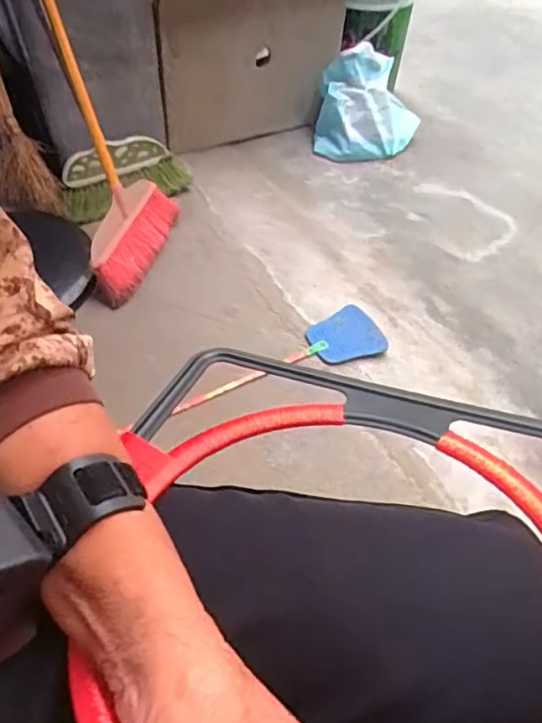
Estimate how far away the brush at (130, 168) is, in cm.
143.2
